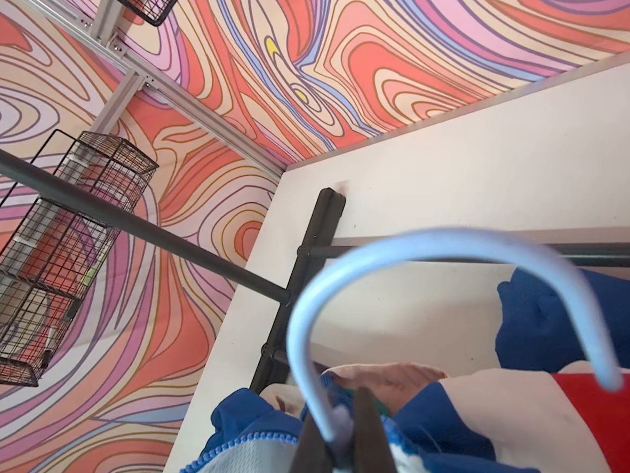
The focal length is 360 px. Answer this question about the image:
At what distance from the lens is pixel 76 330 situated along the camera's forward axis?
72.1 cm

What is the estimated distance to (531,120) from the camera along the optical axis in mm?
419

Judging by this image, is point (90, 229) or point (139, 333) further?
point (139, 333)

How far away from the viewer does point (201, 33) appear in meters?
0.648

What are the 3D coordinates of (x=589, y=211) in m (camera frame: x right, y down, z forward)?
(0.271, -0.023, 0.327)

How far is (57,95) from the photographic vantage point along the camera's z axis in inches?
27.91

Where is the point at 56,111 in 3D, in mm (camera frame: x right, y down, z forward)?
(-483, -223, 707)

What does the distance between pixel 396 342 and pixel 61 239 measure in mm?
607

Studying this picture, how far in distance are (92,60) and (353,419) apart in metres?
0.879

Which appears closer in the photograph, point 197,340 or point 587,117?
point 587,117

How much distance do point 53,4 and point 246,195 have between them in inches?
19.65

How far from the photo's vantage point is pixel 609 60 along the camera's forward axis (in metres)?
0.384

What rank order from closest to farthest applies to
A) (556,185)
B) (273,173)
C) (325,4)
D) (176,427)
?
(556,185), (325,4), (176,427), (273,173)

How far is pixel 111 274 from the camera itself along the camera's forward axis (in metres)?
0.755

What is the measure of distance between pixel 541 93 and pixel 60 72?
2.743ft

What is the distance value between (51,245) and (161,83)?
0.368 m

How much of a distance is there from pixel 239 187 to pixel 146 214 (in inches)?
8.48

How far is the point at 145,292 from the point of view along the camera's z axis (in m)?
0.788

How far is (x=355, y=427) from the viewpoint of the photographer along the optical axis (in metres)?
0.083

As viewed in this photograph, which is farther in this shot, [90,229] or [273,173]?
[273,173]

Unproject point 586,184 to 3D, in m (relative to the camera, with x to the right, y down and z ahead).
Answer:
(0.278, -0.049, 0.339)

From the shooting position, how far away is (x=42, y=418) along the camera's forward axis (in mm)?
692

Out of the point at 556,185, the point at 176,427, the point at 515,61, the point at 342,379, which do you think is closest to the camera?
the point at 342,379
